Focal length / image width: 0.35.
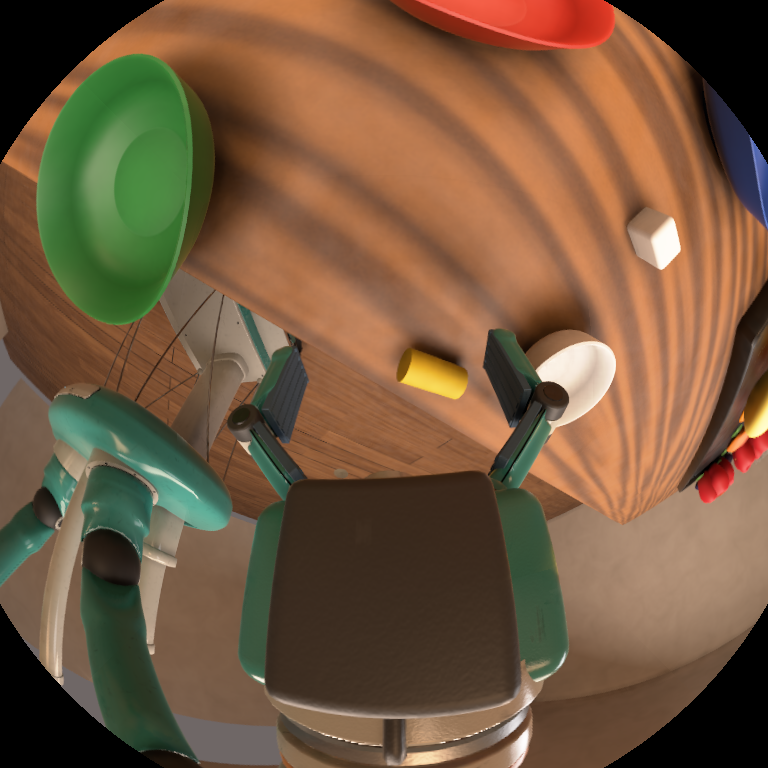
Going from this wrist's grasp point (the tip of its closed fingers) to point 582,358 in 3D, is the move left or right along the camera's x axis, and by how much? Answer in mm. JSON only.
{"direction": "right", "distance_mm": 153}

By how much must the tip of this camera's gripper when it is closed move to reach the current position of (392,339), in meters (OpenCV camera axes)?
(0.001, -0.014, 0.041)

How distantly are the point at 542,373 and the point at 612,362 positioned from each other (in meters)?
0.06

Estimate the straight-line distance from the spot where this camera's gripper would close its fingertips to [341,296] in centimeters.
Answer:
5.2

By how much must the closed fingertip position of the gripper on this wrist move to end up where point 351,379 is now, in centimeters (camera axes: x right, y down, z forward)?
(-15.7, -0.6, 110.6)

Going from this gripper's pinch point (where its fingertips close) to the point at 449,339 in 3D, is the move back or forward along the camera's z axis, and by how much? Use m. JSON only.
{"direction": "forward", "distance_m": 0.041}

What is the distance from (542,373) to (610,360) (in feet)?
0.19

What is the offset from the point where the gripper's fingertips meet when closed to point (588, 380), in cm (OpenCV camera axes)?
(16.2, 1.2, 3.8)

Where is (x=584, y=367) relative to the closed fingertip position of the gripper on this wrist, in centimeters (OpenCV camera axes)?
(15.8, 0.2, 3.8)

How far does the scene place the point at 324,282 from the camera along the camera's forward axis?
148 mm

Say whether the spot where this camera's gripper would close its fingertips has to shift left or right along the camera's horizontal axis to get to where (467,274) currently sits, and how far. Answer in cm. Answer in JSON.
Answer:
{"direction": "right", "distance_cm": 4.5}

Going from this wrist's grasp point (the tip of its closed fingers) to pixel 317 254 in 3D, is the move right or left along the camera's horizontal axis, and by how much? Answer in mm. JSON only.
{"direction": "left", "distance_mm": 42}

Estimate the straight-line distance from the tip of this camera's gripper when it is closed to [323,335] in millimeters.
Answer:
62

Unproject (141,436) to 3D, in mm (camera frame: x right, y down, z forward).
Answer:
(-383, 83, 292)

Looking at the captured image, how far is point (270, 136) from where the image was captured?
8.5 centimetres

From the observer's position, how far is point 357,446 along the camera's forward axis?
1.63 metres

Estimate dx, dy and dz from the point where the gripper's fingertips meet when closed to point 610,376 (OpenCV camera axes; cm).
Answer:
(16.4, 1.0, 1.3)

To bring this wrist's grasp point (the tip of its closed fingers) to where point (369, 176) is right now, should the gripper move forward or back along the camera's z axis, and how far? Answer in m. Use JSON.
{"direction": "back", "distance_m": 0.029}

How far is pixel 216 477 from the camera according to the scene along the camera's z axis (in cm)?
44.2

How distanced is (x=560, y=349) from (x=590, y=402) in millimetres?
80
